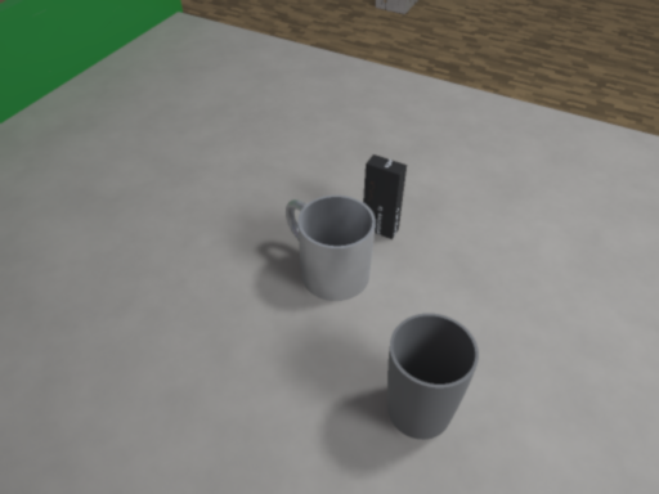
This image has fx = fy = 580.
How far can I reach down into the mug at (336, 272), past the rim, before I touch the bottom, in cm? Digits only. 7
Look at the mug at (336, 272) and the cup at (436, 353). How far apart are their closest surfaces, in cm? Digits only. 10
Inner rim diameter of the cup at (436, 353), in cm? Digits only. 6
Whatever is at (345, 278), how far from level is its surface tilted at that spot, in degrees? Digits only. 89
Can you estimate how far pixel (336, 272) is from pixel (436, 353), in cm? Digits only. 12
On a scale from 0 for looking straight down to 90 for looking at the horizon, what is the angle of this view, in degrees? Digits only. 44
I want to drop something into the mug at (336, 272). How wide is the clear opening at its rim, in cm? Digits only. 7
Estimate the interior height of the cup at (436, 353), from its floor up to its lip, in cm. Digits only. 9
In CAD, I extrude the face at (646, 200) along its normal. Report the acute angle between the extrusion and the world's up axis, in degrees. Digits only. 0
